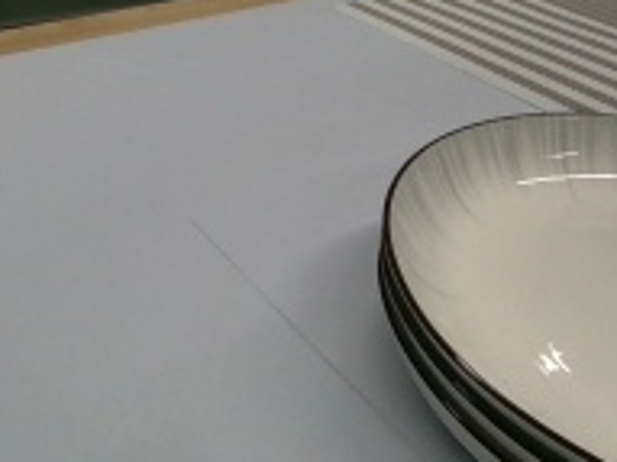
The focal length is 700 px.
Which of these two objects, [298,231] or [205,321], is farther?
[298,231]

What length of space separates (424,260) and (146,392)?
0.330ft

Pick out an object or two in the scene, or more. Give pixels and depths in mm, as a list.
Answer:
- plates (560,227): 280 mm

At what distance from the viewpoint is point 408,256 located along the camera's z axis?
0.751 ft

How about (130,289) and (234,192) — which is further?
(234,192)

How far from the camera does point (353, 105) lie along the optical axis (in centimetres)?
38.7

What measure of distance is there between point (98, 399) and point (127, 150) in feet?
0.49

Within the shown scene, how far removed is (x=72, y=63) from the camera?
0.41 metres

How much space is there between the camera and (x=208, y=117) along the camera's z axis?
0.36 m

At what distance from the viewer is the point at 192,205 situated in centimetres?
29.7

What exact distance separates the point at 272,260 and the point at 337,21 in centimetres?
27.3

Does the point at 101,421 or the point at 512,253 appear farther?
the point at 512,253

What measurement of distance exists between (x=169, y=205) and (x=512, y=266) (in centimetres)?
13.8

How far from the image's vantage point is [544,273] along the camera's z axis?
0.864ft

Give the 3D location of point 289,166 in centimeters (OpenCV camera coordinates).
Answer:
(-1.0, -3.1, 32.9)

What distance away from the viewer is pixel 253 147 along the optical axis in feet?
1.12

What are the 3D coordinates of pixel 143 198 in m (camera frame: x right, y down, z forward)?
(-0.072, -0.014, 0.299)

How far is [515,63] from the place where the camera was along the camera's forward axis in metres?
0.45
